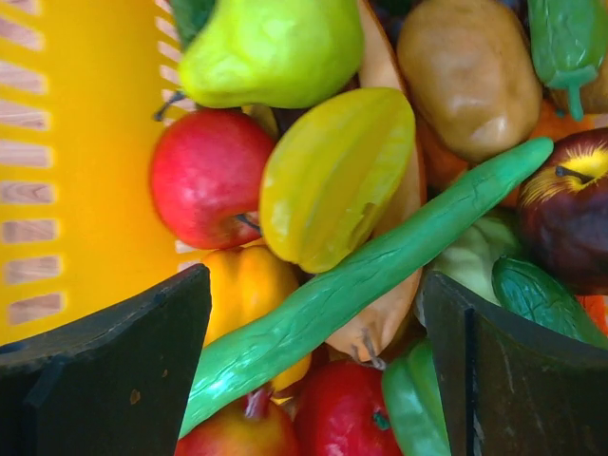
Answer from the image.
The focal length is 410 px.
For the fingertips, which is closer: the long green cucumber seen at (259, 351) or the yellow basket seen at (55, 75)?
the long green cucumber
